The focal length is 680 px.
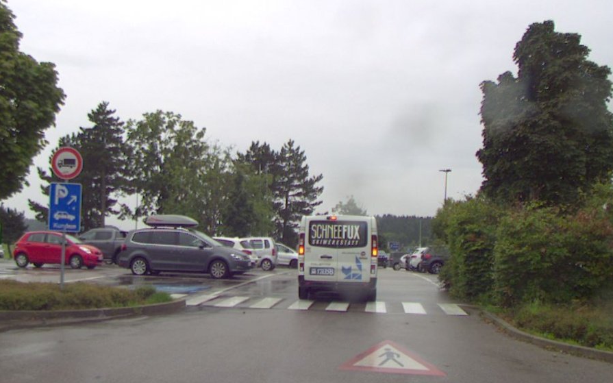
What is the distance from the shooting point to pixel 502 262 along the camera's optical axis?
12.9 m

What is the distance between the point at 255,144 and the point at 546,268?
58158 mm

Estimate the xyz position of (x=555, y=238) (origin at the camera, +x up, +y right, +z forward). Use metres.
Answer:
(-0.81, 4.28, 12.52)

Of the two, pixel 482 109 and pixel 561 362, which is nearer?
pixel 561 362

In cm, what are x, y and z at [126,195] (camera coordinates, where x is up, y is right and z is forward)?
(-35, -1772, 6522)

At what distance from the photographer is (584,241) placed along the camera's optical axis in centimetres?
1265

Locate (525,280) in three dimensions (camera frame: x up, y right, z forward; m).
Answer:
(-1.56, 3.87, 12.72)

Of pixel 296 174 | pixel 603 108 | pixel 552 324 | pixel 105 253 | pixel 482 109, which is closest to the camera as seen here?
pixel 552 324

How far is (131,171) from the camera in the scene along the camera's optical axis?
63.3 m

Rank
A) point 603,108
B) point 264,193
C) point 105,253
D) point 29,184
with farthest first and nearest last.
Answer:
point 264,193 > point 105,253 > point 603,108 > point 29,184

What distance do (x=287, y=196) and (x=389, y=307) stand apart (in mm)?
57128

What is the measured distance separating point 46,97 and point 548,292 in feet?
32.9

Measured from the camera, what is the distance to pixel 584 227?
12483mm

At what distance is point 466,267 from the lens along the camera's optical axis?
17.1m

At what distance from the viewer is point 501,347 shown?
9.30 m

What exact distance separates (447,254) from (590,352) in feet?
40.8

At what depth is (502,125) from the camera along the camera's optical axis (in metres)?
18.9

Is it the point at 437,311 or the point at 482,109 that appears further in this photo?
the point at 482,109

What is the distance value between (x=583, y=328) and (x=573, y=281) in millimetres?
3397

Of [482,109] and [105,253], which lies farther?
[105,253]

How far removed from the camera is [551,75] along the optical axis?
62.6ft

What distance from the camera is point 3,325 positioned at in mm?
10601

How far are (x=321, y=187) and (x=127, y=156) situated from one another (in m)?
19.8
